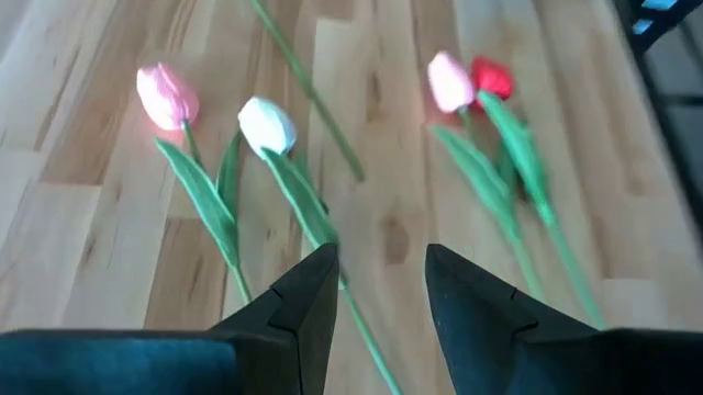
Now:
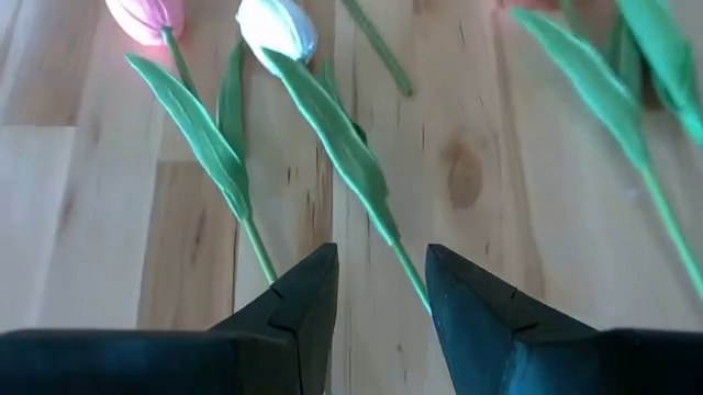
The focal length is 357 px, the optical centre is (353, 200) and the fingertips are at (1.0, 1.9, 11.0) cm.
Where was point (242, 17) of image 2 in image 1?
[242, 116]
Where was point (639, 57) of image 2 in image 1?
[513, 168]
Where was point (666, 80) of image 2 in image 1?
[529, 184]
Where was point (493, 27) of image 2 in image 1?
[422, 136]
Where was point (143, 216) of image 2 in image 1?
[152, 259]
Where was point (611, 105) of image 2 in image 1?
[494, 199]
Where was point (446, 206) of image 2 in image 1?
[383, 262]
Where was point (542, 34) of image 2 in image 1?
[451, 146]
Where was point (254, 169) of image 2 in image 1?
[242, 228]
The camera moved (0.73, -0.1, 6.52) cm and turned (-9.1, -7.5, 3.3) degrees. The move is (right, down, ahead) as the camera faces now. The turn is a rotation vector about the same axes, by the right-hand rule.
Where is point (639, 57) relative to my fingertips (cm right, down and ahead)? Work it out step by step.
In image 1: (513, 168)
Lens distortion: small
Corrected for the turn = (513, 168) rotated by (9.1, 7.5, -3.3) degrees = (575, 93)
Parallax in x = 575 − 639 = -64 px
Pixels from centre = 575 − 353 = 222 px
Depth = (focal length × move right − pixels from centre × move ahead) / parallax = (357 × 0.73 − 222 × 6.52) / (-64) = (260.61 − 1447.44) / (-64) = -1186.83 / (-64) = 18.5 cm
Right of the camera ≈ 15.0 cm
Down from the camera ≈ -7.6 cm
From the fingertips = (right, down, depth) − fingertips = (15.0, -7.6, 18.5) − (1.0, 1.9, 11.0) = (14.0, -9.5, 7.5) cm
Between the fingers? no
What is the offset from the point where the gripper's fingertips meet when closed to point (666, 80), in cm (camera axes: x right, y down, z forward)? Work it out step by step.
In image 1: (529, 184)
Lens distortion: small
Corrected for the turn = (529, 184) rotated by (9.1, 7.5, -3.3) degrees = (594, 110)
Parallax in x = 594 − 666 = -72 px
Pixels from centre = 594 − 353 = 241 px
Depth = (focal length × move right − pixels from centre × move ahead) / parallax = (357 × 0.73 − 241 × 6.52) / (-72) = (260.61 − 1571.32) / (-72) = -1310.71 / (-72) = 18.2 cm
Right of the camera ≈ 16.2 cm
Down from the camera ≈ -6.2 cm
From the fingertips = (right, down, depth) − fingertips = (16.2, -6.2, 18.2) − (1.0, 1.9, 11.0) = (15.2, -8.1, 7.2) cm
Between the fingers? no
